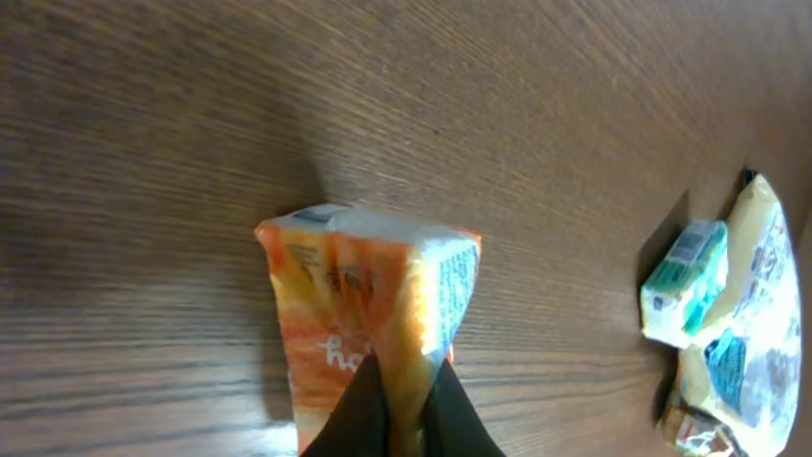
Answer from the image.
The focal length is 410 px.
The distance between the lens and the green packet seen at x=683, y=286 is 25.2 centimetres.
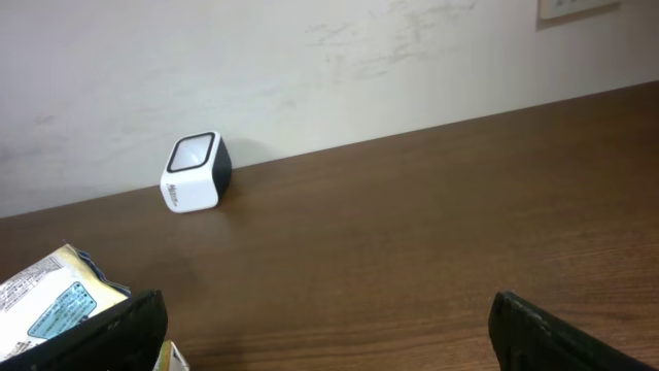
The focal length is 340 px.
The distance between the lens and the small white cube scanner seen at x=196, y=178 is 51.0 centimetres.
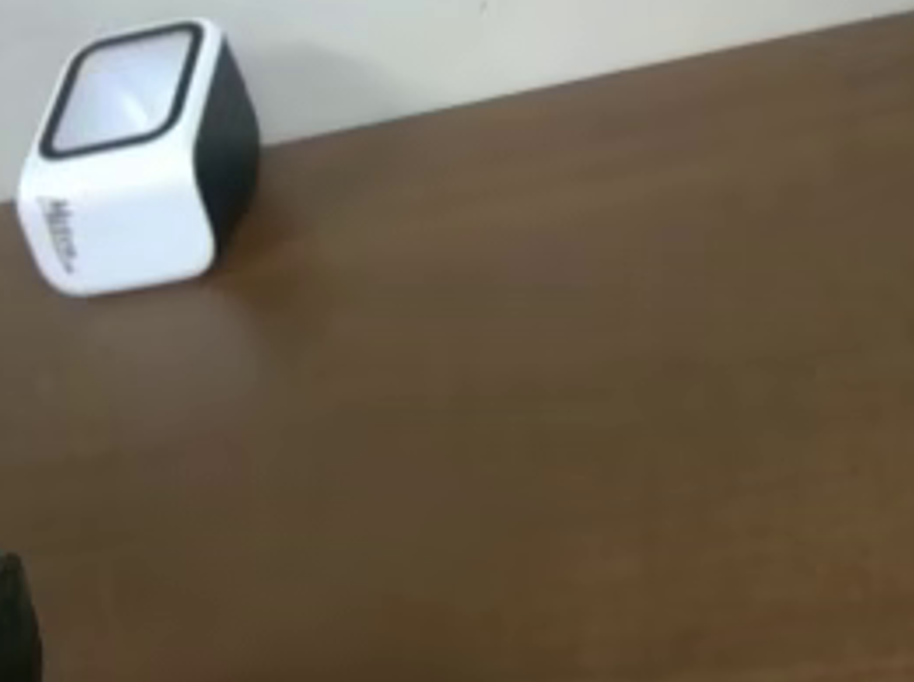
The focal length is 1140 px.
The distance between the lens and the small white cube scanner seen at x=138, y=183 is 51.1 centimetres.
